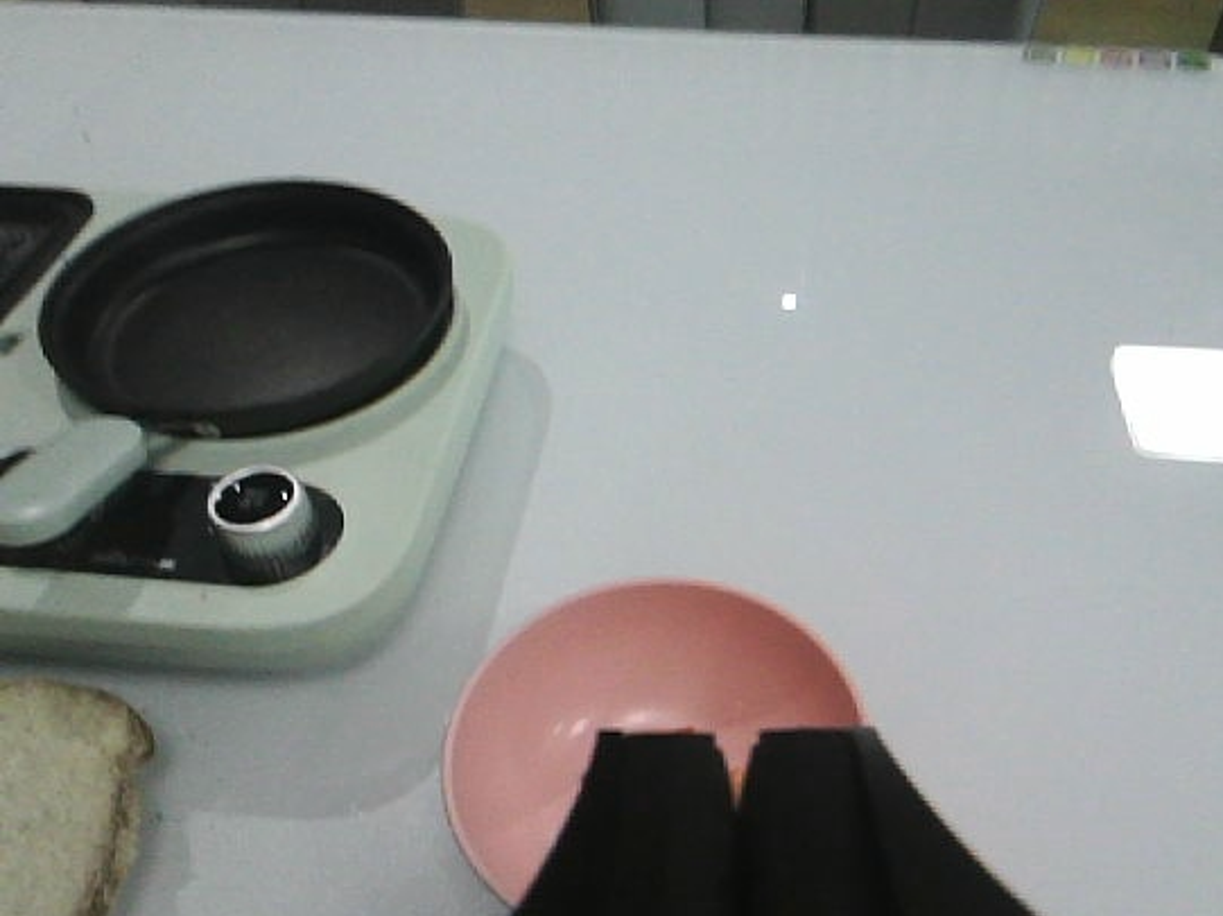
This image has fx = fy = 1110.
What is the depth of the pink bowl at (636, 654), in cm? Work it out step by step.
Actual size ≈ 13.1 cm
Opposite edges: (446, 802), (792, 620)
Size in the image = √((792 − 446)² + (802 − 620)²) = 391 px
Depth = focal length × actual size / size in the image = 1110 × 13.1 / 391 = 37.2 cm
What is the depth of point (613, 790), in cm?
10.1
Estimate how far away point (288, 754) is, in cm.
41.7
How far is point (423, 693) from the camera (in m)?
0.435
